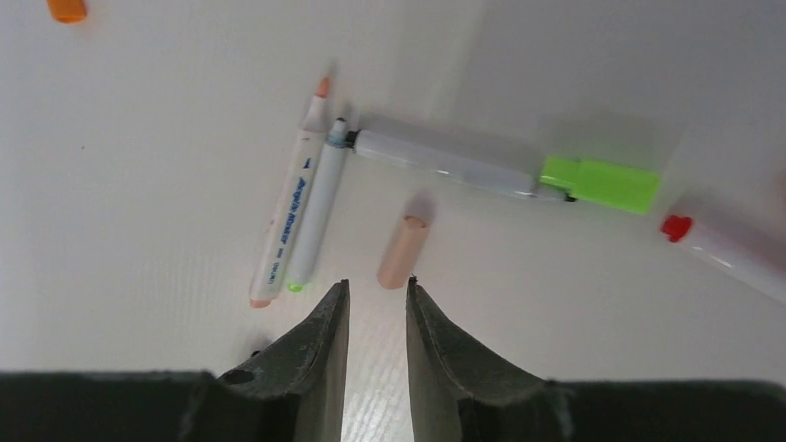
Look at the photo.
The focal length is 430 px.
How far forward of the tool tip is the peach cap located at (401, 252), along the tool axis? In centimetres, please. Answer: approximately 2.7 cm
Where along the depth axis is the red-tipped pen, counting from the camera? In centimetres, please. Answer: approximately 13.8 cm
How much farther forward along the approach axis is the bright green cap located at (605, 185) than the fingertips? In centimetres, please. Answer: approximately 2.2 cm
